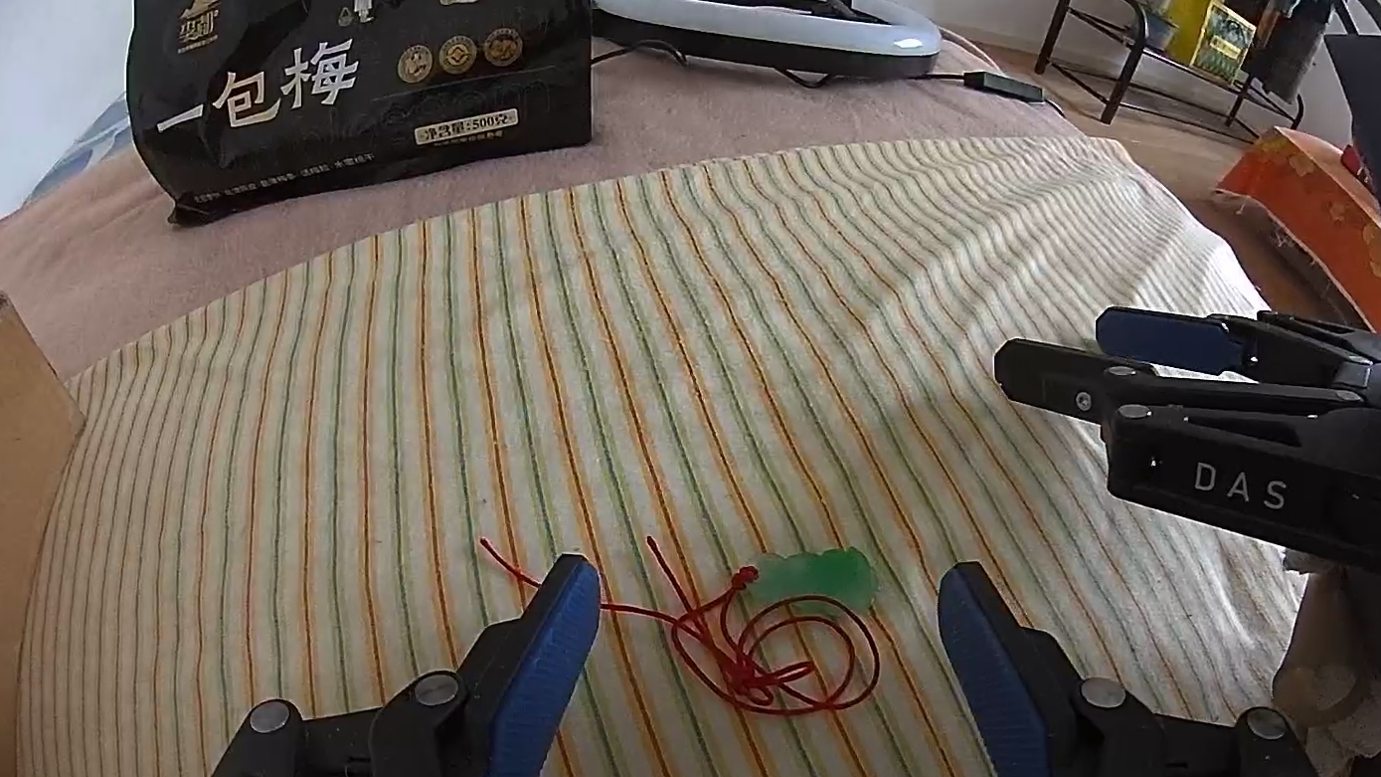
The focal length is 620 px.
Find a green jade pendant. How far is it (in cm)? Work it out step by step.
Pixel: (819, 575)
Edges: (754, 581), (877, 580)
Size in pixels = √((877 − 754)² + (581 − 580)²) = 123 px
Real size ≈ 2.9 cm
Depth = focal length × real size / size in pixels = 620 × 2.9 / 123 = 14.6 cm
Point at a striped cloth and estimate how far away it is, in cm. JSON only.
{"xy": [564, 339], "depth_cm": 17.3}
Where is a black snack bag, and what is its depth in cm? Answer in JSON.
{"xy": [363, 41], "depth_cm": 18.4}
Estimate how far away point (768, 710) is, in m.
0.118
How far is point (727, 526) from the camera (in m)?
0.145
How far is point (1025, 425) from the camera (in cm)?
17.9
